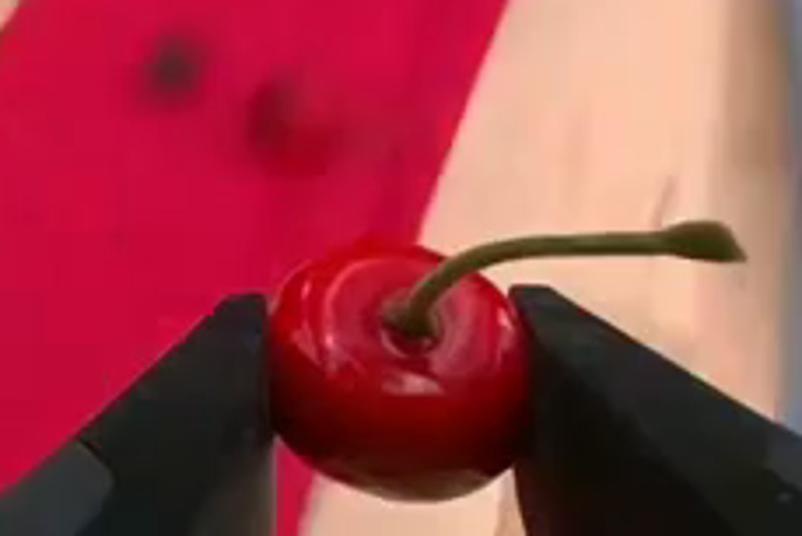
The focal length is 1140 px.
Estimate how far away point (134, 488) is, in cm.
6.7
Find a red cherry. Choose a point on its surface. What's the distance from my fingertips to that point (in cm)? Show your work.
Where the fingertips would meet: at (386, 342), depth ≈ 11.0 cm
Red cherry: at (397, 411), depth ≈ 9.1 cm
Ahead = object depth - fingertip depth = 9.1 - 11.0 = -1.9 cm
Right of the fingertips ≈ -0.1 cm
Down from the fingertips ≈ 0.2 cm
Total distance = √(ahead² + right² + down²) = √((-1.9)² + (-0.1)² + 0.2²) = 1.9 cm
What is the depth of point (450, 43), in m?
0.371
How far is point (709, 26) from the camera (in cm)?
40.7
